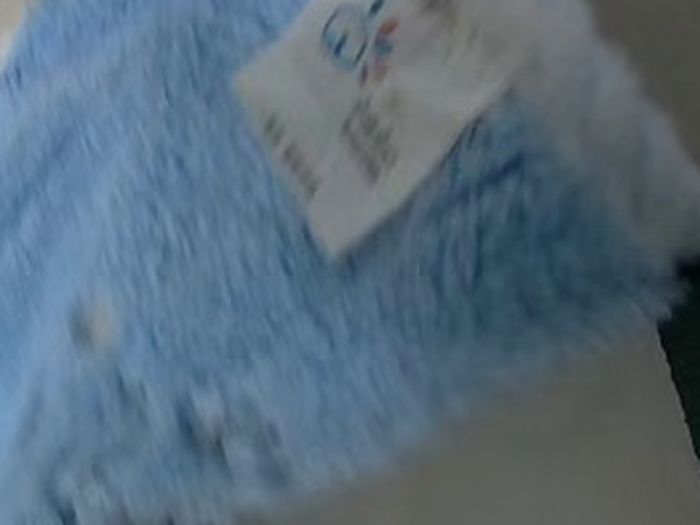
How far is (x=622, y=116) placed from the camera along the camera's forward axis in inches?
3.35

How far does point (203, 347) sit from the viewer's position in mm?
115

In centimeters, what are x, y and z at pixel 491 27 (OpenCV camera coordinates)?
(1.2, -2.0, 9.0)

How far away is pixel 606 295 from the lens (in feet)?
0.283

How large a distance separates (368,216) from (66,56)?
2.79 inches

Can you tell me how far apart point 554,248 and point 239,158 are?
0.138ft

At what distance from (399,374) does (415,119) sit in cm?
2.3

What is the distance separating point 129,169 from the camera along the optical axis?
13.1cm

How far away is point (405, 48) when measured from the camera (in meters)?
0.096

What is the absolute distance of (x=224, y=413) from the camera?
109 mm

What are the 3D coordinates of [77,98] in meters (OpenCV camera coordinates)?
(-0.039, -0.023, 0.143)

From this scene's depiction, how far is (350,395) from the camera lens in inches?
3.94

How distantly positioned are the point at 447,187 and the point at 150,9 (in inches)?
2.41

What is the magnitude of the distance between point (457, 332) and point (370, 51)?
1.09 inches

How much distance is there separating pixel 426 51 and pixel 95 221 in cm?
5.9

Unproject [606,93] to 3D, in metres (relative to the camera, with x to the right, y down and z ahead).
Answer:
(0.020, -0.014, 0.085)

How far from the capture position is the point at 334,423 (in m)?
0.102

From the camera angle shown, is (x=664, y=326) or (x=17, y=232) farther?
(x=17, y=232)

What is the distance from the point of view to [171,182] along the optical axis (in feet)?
0.409
